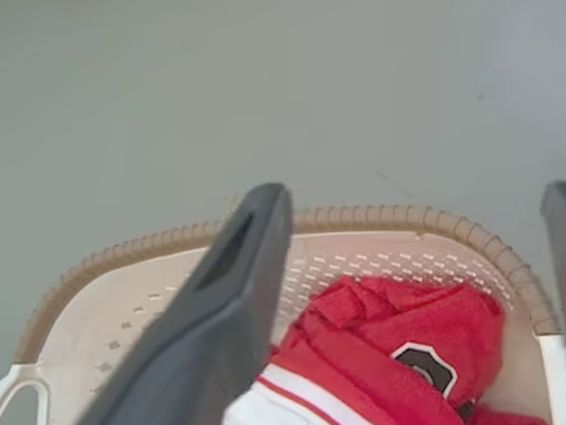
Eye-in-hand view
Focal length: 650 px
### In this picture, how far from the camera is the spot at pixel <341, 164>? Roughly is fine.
About 18 inches.

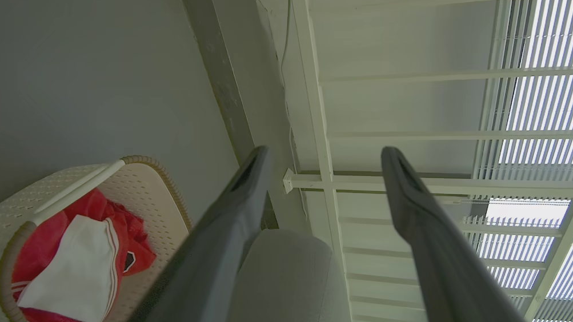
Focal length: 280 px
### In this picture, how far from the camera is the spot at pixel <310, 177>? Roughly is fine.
About 42 inches.

